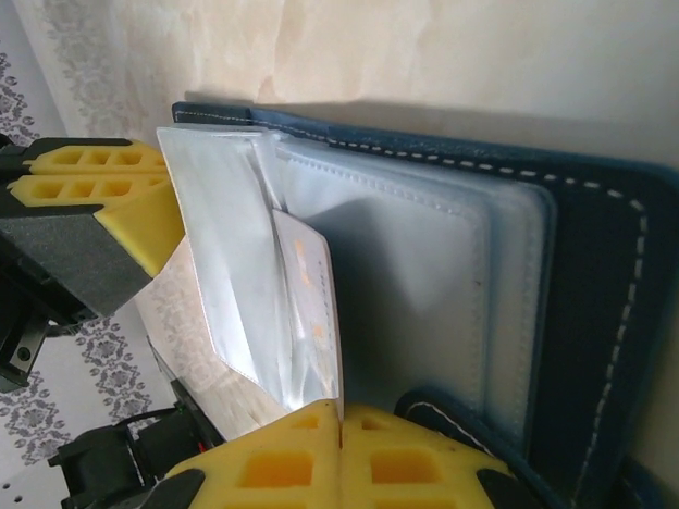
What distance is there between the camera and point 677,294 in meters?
0.05

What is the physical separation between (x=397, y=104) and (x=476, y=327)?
4.0cm

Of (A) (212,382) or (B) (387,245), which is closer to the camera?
(B) (387,245)

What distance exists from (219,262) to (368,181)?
0.09 meters

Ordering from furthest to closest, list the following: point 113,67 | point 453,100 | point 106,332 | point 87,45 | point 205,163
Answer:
point 106,332 > point 87,45 > point 113,67 > point 205,163 > point 453,100

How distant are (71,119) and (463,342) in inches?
23.52

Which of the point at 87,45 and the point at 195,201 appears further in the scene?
the point at 87,45

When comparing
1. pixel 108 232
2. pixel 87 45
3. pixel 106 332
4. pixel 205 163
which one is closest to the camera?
pixel 205 163

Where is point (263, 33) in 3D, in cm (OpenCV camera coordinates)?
(-1.8, -5.1, 9.9)

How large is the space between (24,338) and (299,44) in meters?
0.17

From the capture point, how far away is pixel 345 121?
86 millimetres

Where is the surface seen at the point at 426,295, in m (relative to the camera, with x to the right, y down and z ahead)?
(0.016, 0.007, 0.077)

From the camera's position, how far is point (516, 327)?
65 millimetres

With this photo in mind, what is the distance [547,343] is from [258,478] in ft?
0.17

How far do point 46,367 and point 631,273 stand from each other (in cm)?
82.8

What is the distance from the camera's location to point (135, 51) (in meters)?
0.19

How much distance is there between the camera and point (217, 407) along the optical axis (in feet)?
1.22

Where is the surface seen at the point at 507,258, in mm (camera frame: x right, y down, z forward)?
(24, 1, 61)

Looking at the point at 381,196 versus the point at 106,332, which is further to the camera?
the point at 106,332

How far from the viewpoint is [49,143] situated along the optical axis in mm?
181

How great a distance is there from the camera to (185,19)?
0.13 meters

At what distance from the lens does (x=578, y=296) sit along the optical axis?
0.06 metres

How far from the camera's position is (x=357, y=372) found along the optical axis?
0.356 feet
